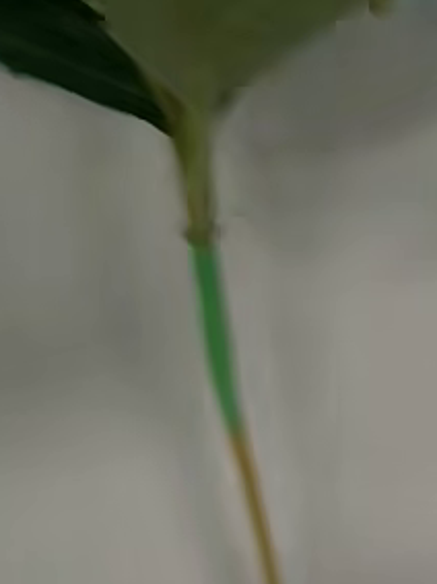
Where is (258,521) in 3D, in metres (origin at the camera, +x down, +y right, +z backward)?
(0.044, 0.008, -0.156)

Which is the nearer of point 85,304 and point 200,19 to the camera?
point 200,19

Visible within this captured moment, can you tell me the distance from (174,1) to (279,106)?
0.159ft

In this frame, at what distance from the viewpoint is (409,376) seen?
150mm

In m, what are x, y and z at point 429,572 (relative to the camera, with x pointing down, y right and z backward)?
(0.056, 0.042, -0.158)

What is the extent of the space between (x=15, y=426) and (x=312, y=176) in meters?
0.071

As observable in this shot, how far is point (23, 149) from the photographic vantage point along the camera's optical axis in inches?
5.64

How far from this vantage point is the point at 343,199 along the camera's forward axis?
0.472 ft

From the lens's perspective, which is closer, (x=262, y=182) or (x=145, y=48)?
(x=145, y=48)

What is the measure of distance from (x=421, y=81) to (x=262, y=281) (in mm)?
45

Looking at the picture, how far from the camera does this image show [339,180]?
0.470 ft

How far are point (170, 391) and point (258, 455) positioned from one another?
0.021 metres

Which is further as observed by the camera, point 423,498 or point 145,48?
point 423,498

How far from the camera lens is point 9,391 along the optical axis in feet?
0.498

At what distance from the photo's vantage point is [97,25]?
12.4 centimetres

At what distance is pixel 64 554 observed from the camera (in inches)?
6.22

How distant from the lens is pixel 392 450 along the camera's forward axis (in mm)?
153

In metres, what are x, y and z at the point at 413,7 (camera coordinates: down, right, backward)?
(-0.049, 0.034, -0.137)

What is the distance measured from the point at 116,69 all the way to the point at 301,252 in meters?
0.046

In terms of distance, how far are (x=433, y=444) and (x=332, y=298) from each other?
35 millimetres

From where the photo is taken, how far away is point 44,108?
5.58 inches
